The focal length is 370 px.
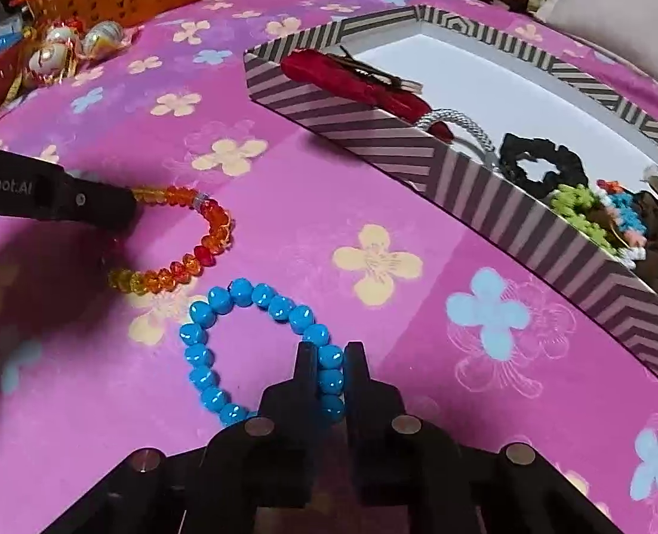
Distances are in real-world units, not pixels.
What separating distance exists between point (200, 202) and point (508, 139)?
0.179 m

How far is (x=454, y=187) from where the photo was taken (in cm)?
16.0

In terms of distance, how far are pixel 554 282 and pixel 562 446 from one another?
75 mm

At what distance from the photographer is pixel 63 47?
282 millimetres

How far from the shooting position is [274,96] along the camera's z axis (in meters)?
0.213

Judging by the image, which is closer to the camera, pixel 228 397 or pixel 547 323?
pixel 228 397

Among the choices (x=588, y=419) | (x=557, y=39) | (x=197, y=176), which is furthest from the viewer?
(x=557, y=39)

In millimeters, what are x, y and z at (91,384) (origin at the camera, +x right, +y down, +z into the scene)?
(-96, 48, 121)

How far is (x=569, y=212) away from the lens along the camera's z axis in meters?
0.147

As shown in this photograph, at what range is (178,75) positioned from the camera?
0.270 metres

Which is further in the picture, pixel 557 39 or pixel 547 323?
pixel 557 39

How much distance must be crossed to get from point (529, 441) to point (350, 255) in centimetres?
10.9

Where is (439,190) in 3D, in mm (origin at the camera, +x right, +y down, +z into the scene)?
(53, -37, 170)

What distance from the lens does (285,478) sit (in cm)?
6.8

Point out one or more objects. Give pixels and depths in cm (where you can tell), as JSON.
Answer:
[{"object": "striped box", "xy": [485, 189], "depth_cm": 14.7}, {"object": "pink flowered cloth", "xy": [329, 201], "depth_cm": 18.0}, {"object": "red bow", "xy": [354, 81], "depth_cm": 15.8}, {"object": "black scrunchie", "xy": [540, 162], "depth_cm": 20.6}, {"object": "blue bracelet", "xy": [223, 345]}, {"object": "orange bracelet", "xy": [193, 237]}]

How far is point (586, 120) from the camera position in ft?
0.814

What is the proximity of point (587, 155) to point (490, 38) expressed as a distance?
0.155m

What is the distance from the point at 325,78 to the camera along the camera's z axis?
155 millimetres
